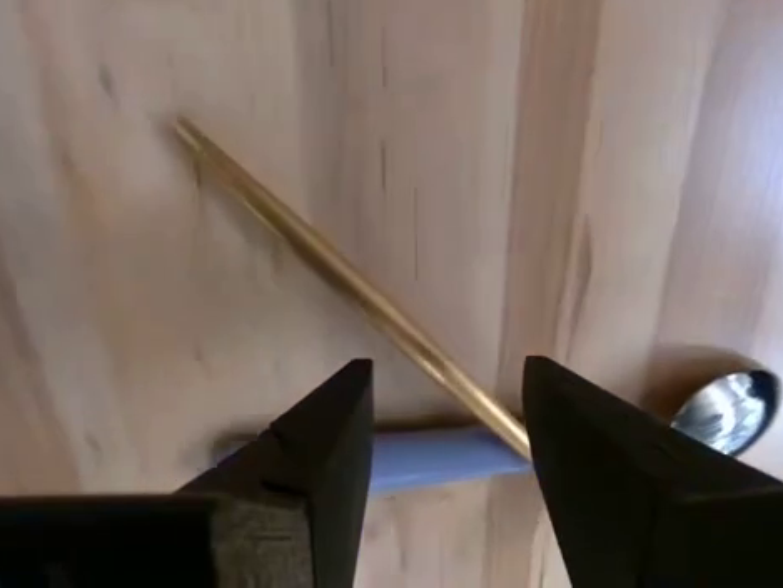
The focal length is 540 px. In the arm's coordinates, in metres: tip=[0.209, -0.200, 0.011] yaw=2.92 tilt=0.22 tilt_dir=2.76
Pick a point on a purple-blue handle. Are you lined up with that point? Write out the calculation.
Purple-blue handle: pixel (424, 460)
Where the gripper would land: (420, 323)
Error right in the picture ≈ 0.001 m
Error up in the picture ≈ -0.040 m
Picture right, in the arm's axes = (cos(yaw), sin(yaw)) = (cos(2.92), sin(2.92)) = (-0.976, 0.220)
Picture up, in the arm's axes = (-sin(yaw), cos(yaw)) = (-0.220, -0.976)
Move = error right × picture right + error up × picture up = 0.001 × (-0.976, 0.220) + (-0.040) × (-0.220, -0.976) = (0.008, 0.039) m
New position = tip + move = (0.209, -0.200) + (0.008, 0.039) = (0.217, -0.161) m
Distance to move = √(0.008² + 0.039²) = 0.040 m
Lined up (within 0.02 m)? 0.040 ≥ 0.02, so no
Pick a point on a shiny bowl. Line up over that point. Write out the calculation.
Shiny bowl: pixel (728, 410)
Where the gripper would land: (420, 323)
Error right in the picture ≈ 0.100 m
Error up in the picture ≈ -0.041 m
Picture right, in the arm's axes = (cos(yaw), sin(yaw)) = (cos(2.92), sin(2.92)) = (-0.976, 0.220)
Picture up, in the arm's axes = (-sin(yaw), cos(yaw)) = (-0.220, -0.976)
Move = error right × picture right + error up × picture up = 0.100 × (-0.976, 0.220) + (-0.041) × (-0.220, -0.976) = (-0.089, 0.062) m
New position = tip + move = (0.209, -0.200) + (-0.089, 0.062) = (0.120, -0.138) m
Distance to move = √((-0.089)² + 0.062²) = 0.108 m
Lined up already (within 0.02 m)? 0.108 ≥ 0.02, so no
